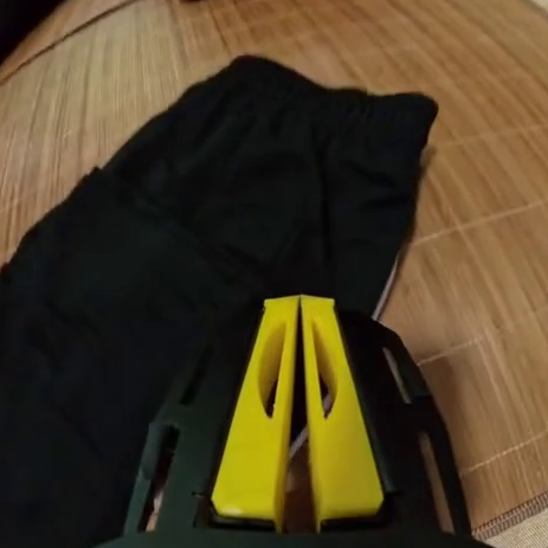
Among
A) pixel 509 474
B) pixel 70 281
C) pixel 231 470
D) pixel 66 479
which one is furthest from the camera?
pixel 70 281

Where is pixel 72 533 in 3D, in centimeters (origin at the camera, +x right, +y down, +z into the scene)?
(-12.7, 15.0, 13.8)

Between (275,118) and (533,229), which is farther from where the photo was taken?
(275,118)

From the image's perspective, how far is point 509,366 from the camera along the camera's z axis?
134mm

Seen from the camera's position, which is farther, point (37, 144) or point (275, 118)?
point (37, 144)

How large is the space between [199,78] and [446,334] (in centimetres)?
26.2

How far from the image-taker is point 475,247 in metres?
0.16

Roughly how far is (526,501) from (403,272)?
13.7 cm

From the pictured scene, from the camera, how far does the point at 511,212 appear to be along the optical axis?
0.537ft

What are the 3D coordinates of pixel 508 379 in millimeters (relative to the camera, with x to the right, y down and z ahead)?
(116, 50, 132)

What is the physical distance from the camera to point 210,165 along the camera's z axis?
20.0 cm

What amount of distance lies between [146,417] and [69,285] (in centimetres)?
10.1

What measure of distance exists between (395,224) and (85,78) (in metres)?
0.35

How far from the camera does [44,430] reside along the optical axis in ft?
0.54

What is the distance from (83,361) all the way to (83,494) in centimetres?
7.9

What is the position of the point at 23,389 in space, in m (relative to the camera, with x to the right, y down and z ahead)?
(-0.170, 0.071, 0.176)

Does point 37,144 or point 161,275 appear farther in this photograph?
point 37,144

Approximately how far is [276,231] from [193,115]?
112mm

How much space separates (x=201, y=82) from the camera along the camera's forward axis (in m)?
0.24

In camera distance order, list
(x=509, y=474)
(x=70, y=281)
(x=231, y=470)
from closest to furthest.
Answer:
(x=231, y=470) → (x=509, y=474) → (x=70, y=281)

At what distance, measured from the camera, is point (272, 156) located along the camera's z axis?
0.19 meters

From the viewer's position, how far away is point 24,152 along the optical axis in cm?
27.2

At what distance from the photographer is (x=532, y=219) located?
6.29 inches
